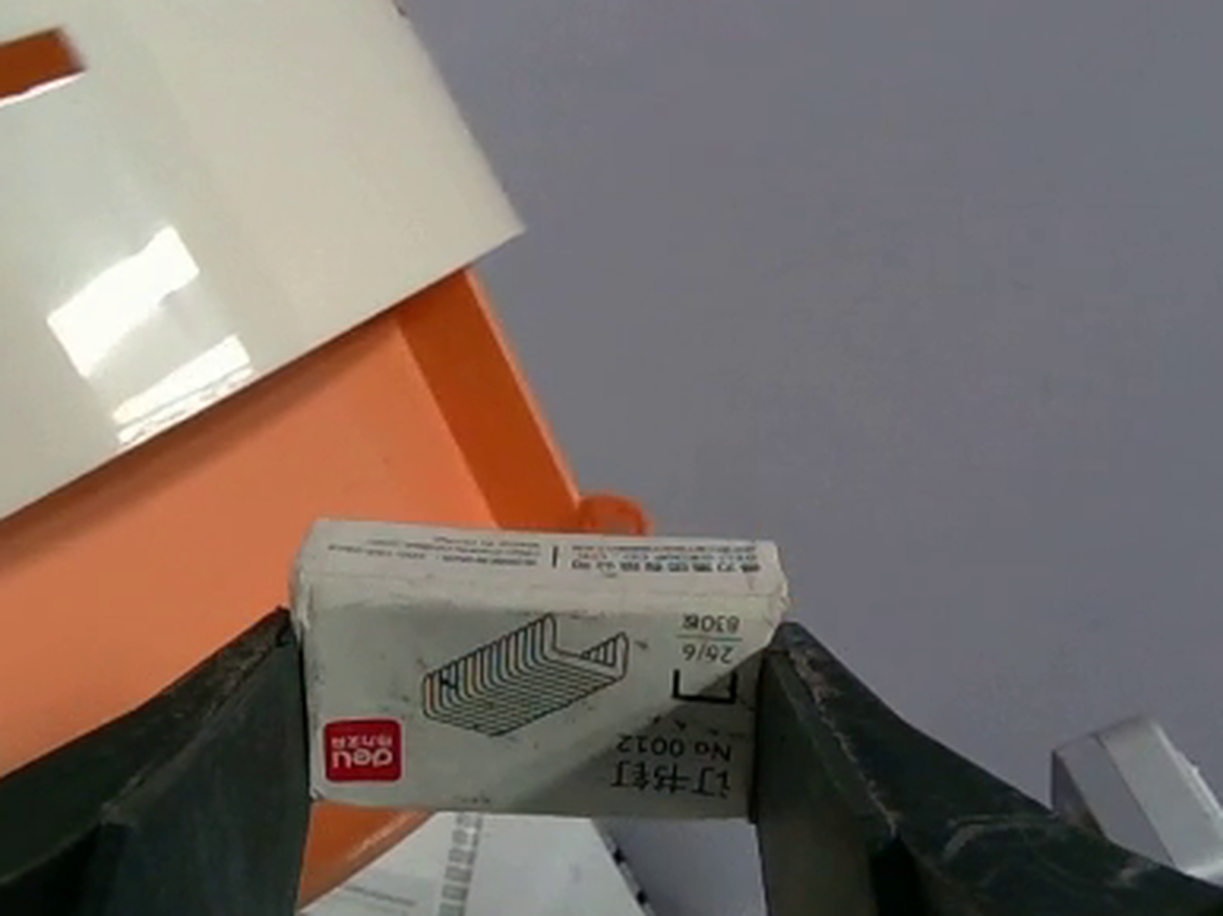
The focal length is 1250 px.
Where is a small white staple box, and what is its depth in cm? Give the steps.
Position in the image: (494, 671)
Edge pixels: (529, 810), (543, 535)
Span in pixels = √((543 − 529)² + (810 − 535)²) = 275 px
Real span ≈ 3.1 cm
Distance from the camera = focal length × real span / span in pixels = 1250 × 3.1 / 275 = 14.1 cm
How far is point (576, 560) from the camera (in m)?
0.138
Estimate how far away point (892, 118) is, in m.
0.502
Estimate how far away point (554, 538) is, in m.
0.142
